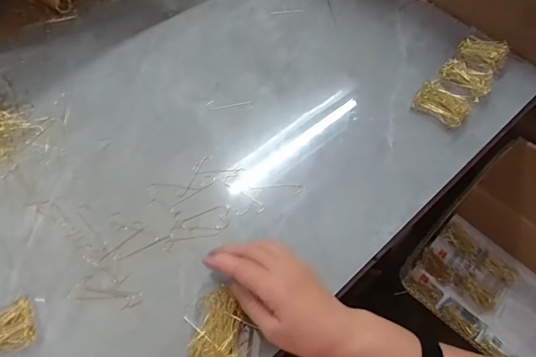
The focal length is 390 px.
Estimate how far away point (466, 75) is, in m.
0.549
